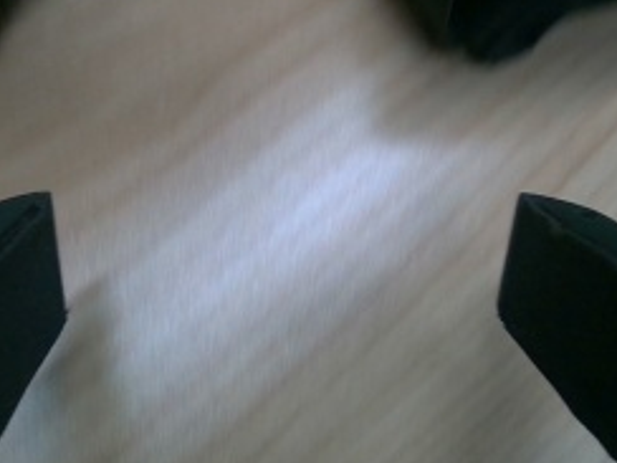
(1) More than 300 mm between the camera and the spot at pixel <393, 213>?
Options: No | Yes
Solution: No
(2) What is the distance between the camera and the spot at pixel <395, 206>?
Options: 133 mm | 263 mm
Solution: 133 mm
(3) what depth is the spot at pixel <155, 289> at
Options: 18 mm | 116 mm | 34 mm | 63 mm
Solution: 116 mm
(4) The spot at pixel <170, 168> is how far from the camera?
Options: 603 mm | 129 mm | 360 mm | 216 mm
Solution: 129 mm
